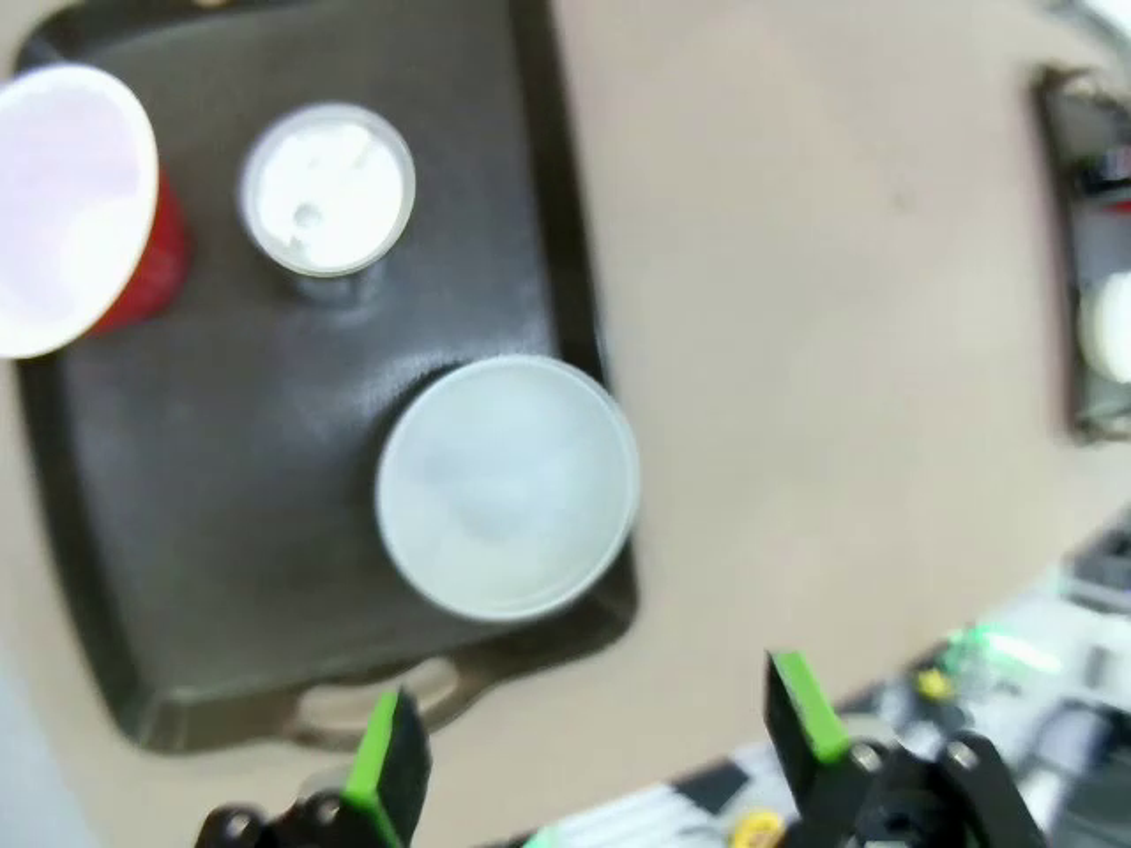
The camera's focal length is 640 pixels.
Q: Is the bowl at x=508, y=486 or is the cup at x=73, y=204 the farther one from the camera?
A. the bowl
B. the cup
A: A.
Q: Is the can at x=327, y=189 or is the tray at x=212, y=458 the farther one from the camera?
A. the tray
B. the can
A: A.
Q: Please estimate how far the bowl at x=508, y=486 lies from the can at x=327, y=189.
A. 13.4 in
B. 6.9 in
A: B.
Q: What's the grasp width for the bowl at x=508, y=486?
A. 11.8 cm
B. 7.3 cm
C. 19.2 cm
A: A.
